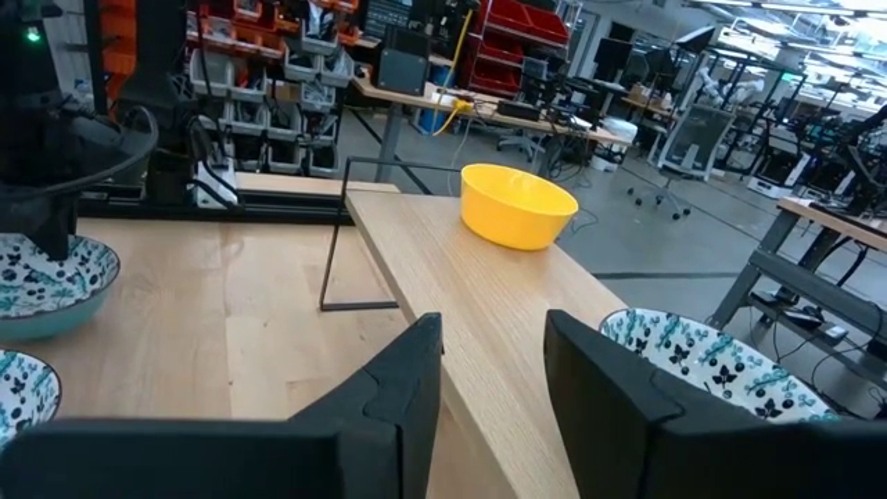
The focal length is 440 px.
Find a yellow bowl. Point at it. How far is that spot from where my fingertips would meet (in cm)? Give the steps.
Where the fingertips would meet: at (489, 327), depth ≈ 10.9 cm
Yellow bowl: at (519, 209), depth ≈ 39.2 cm
Ahead = object depth − fingertip depth = 39.2 − 10.9 = 28.3 cm
Right of the fingertips ≈ 5.4 cm
Down from the fingertips ≈ -5.6 cm
Distance = √(ahead² + right² + down²) = √(28.3² + 5.4² + (-5.6)²) = 29.3 cm
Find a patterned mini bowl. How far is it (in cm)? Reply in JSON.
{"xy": [29, 379], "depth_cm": 29.3}
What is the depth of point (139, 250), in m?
0.511
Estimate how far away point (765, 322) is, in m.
2.604
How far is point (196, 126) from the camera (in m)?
0.549
